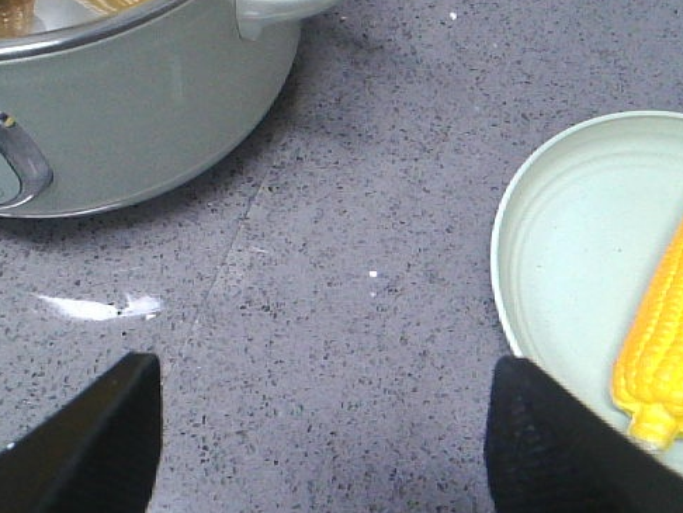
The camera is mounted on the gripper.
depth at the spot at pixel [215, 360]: 33.0 centimetres
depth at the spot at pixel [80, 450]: 8.4 centimetres
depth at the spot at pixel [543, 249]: 35.8 centimetres
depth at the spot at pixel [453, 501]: 31.4 centimetres
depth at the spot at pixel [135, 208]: 35.6 centimetres
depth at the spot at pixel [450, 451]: 32.2 centimetres
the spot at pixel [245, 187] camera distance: 36.7 centimetres
